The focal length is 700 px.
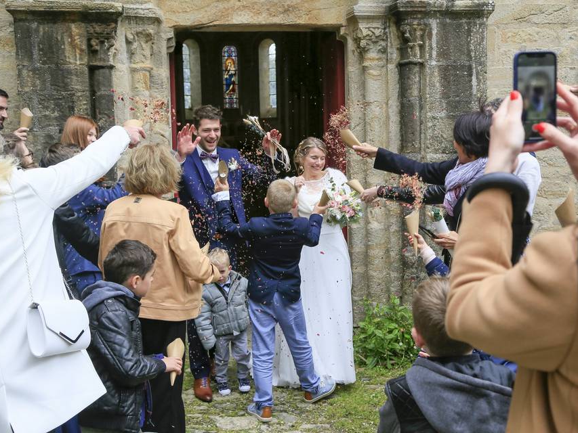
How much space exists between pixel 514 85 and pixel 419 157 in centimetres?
466

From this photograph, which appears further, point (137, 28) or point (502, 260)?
point (137, 28)

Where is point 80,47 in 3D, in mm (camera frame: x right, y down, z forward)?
(-1689, -1368, 5708)

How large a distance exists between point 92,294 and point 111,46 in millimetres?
3258

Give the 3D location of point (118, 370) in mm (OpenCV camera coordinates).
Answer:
(-725, 655, 2995)

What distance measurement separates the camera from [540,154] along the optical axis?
6627 mm

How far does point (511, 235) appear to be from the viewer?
1.46 m

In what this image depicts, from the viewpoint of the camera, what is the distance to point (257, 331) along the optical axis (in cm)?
487

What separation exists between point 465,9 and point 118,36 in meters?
2.98

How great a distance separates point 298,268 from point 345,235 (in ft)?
6.08

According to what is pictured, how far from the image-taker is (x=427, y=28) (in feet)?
20.0

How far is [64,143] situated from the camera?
15.4 ft

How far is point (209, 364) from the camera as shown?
5271mm

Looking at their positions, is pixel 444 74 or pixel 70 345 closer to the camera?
pixel 70 345

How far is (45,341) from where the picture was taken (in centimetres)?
248

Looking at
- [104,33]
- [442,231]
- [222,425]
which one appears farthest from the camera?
[104,33]

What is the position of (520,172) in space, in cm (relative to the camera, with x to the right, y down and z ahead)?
(117, -22, 352)

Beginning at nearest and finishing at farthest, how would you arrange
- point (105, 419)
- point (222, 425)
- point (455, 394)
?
1. point (455, 394)
2. point (105, 419)
3. point (222, 425)

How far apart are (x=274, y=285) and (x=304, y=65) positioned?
34.7ft

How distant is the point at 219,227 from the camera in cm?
494

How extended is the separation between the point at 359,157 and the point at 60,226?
10.4 ft

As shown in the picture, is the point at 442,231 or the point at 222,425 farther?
the point at 222,425

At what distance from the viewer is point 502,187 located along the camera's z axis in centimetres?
141
